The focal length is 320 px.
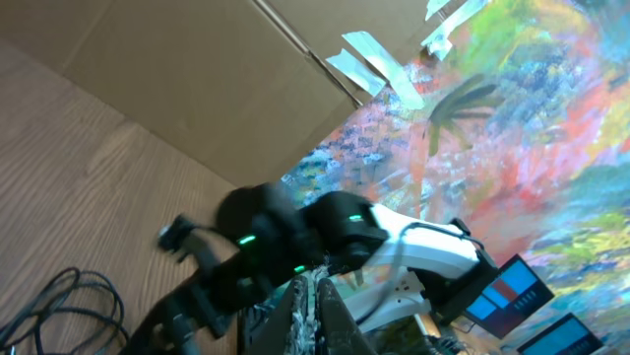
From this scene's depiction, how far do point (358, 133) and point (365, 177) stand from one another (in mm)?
175

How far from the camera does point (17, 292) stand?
0.41 meters

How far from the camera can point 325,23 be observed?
2.549 feet

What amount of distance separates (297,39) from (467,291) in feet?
2.15

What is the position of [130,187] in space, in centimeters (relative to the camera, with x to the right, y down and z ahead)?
(-38.8, 2.1, 66.5)

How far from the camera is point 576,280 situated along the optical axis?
1.86 metres

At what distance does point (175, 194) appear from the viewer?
2.481ft

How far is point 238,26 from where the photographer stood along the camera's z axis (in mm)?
742

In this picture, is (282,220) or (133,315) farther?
(133,315)

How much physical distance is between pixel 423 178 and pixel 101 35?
3.350ft

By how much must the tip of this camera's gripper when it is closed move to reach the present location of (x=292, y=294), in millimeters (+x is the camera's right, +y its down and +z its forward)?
(-5, -5, -16)

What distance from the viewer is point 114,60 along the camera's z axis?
2.403 ft

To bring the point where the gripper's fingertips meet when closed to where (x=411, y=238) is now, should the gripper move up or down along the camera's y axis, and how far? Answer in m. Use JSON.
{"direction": "down", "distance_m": 0.041}

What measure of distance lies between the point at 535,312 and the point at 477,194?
924 mm

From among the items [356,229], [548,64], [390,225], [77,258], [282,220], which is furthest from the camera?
[548,64]

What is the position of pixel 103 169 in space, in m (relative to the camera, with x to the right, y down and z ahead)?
(-0.429, -0.018, 0.642)

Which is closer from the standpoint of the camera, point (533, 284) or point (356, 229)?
point (356, 229)

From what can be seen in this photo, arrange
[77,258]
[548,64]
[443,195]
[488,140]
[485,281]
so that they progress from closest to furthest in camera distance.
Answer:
[485,281] < [77,258] < [548,64] < [488,140] < [443,195]

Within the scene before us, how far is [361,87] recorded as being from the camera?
89.0cm

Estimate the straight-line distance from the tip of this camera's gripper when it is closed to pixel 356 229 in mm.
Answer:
245

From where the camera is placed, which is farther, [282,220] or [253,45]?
[253,45]

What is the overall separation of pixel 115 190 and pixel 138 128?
9.61 inches

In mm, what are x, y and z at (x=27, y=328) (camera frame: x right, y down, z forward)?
(-355, 185, 391)

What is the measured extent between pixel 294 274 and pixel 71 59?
29.34 inches

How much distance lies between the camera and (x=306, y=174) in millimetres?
1036

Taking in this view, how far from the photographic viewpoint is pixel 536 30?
35.42 inches

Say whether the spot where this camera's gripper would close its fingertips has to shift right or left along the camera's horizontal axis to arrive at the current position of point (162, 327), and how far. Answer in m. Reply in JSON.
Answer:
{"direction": "left", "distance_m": 0.147}
